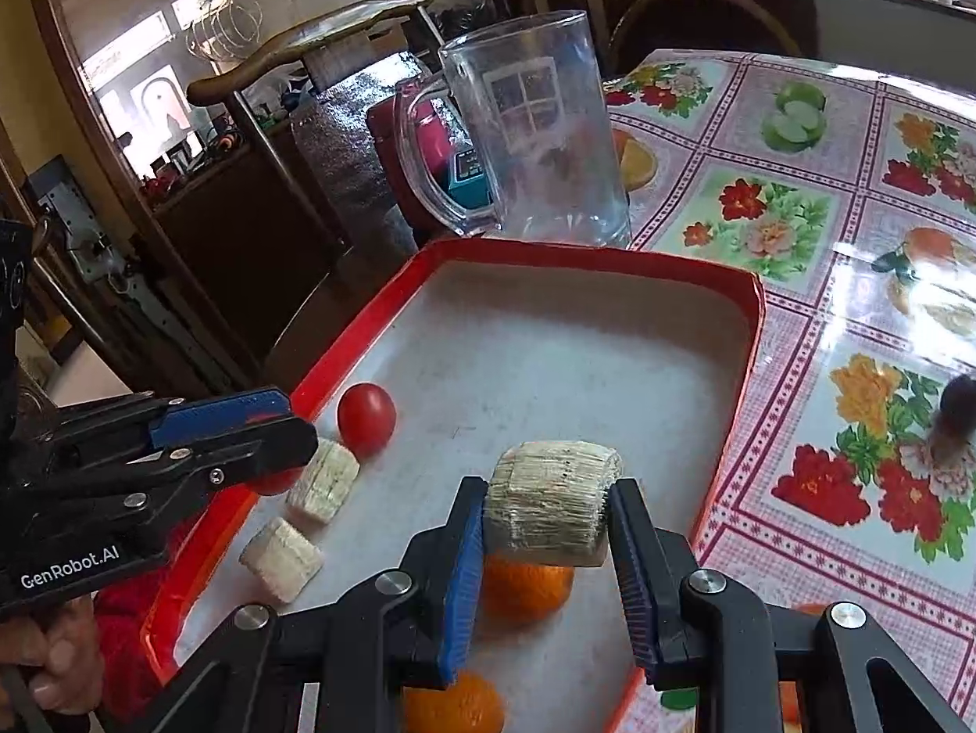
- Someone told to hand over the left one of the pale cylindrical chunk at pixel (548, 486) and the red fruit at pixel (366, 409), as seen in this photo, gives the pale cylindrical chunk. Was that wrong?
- yes
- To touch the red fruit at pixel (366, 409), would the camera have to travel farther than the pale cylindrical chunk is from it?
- yes
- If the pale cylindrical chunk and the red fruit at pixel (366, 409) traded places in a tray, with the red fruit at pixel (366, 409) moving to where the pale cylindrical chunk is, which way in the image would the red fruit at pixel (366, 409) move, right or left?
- right
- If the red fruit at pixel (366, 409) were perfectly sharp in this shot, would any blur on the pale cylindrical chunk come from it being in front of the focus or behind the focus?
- in front of the focus
